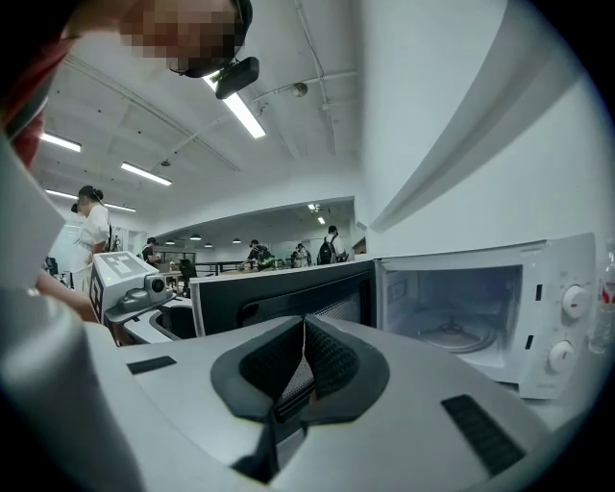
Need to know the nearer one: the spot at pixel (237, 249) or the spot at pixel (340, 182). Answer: spot at pixel (340, 182)
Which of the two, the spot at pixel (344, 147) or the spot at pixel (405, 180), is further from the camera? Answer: spot at pixel (344, 147)
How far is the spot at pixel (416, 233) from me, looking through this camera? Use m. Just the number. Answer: 1.04
